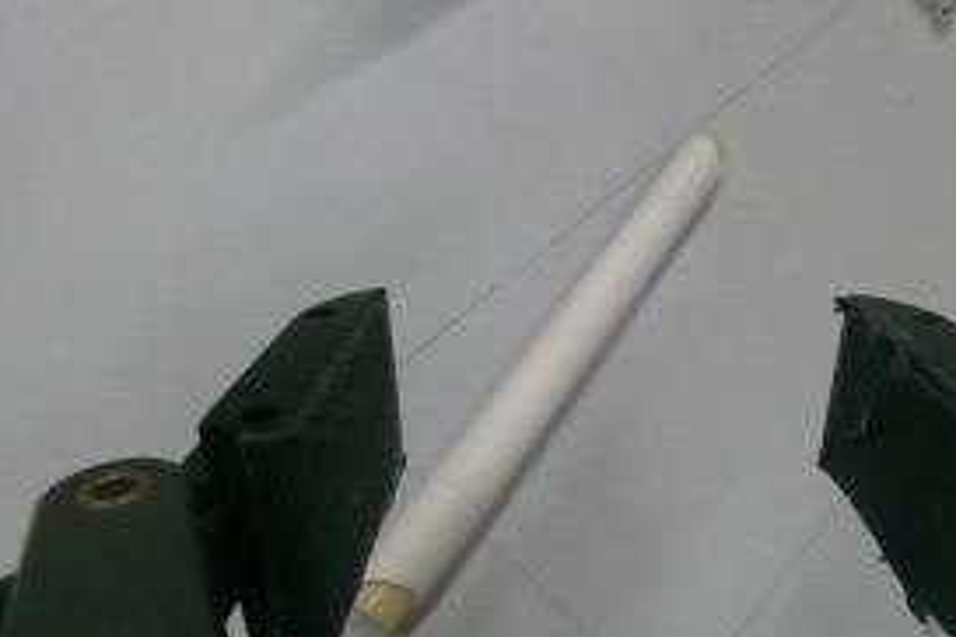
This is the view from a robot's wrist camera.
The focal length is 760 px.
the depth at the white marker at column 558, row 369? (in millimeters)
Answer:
167
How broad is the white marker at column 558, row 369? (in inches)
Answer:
0.5
